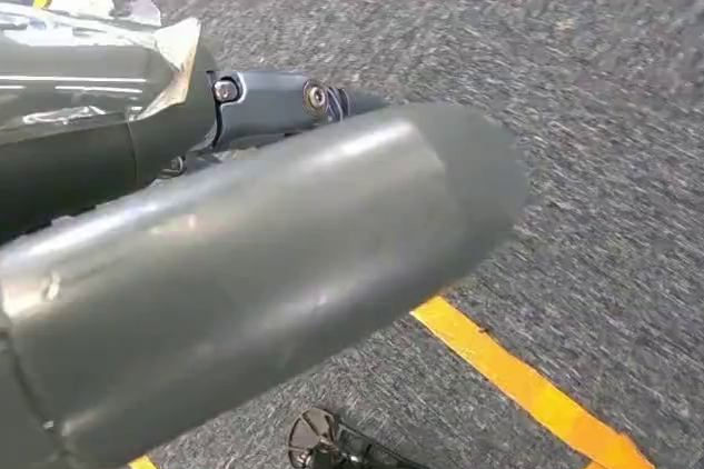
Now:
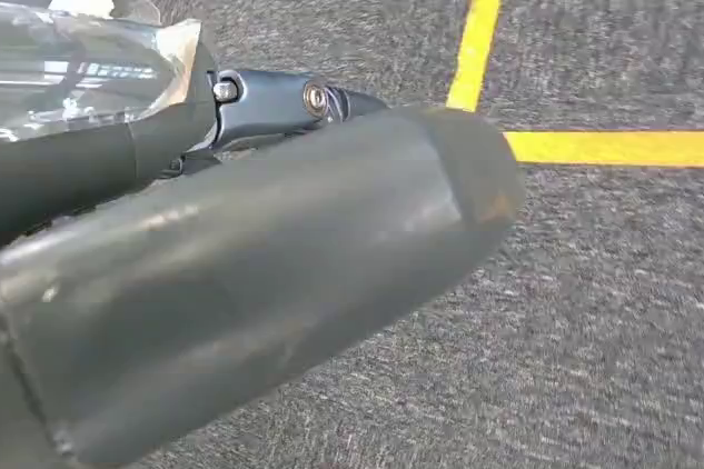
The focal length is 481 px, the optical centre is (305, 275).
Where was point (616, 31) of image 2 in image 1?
out of view
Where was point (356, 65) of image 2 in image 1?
out of view
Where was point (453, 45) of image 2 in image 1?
out of view
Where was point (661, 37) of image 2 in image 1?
out of view
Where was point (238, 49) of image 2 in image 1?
out of view
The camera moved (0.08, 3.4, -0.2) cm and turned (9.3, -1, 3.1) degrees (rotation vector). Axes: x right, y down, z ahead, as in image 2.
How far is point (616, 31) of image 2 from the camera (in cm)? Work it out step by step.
Same point in image 1: out of view, so can't triangulate
Estimated depth ≈ 63.7 cm
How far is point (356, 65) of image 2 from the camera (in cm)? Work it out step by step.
Same point in image 1: out of view, so can't triangulate
Estimated depth ≈ 81.4 cm
